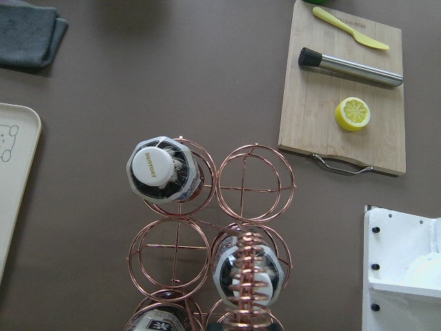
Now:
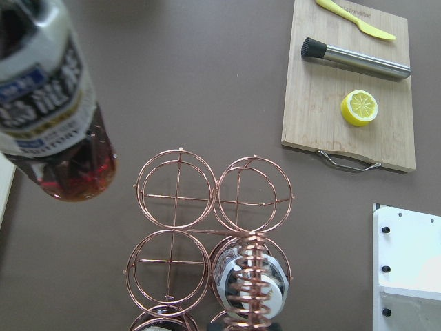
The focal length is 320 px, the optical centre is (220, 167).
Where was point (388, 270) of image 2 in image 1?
[378, 268]
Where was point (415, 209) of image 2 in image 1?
[405, 211]
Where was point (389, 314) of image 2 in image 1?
[377, 309]
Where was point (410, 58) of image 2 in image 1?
[403, 67]
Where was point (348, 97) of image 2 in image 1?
[342, 104]
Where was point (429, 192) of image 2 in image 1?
[419, 195]
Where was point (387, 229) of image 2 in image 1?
[377, 229]
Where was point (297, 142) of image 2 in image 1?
[292, 146]
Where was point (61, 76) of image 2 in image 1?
moved
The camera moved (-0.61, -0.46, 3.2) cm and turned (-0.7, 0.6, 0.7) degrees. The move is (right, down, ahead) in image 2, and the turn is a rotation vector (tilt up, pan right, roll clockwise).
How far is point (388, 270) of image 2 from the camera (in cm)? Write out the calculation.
In image 1: (378, 268)
Lens distortion: small
With the camera's turn undone = (378, 268) rotated by (0.7, -0.6, -0.7) degrees = (374, 261)
Disparity in x = 374 - 388 = -14 px
Pixels from centre = 374 - 220 = 154 px
Depth = (focal length · move right - pixels from centre · move ahead) / disparity = (320 · (-0.61) - 154 · 3.2) / (-14) = (-195.2 - 492.8) / (-14) = -688 / (-14) = 49.1 cm
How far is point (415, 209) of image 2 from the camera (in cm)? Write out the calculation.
In image 1: (405, 211)
Lens distortion: small
With the camera's turn undone = (405, 211) rotated by (0.7, -0.6, -0.7) degrees = (401, 205)
Disparity in x = 401 - 415 = -14 px
Pixels from centre = 401 - 220 = 181 px
Depth = (focal length · move right - pixels from centre · move ahead) / disparity = (320 · (-0.61) - 181 · 3.2) / (-14) = (-195.2 - 579.2) / (-14) = -774.4 / (-14) = 55.3 cm
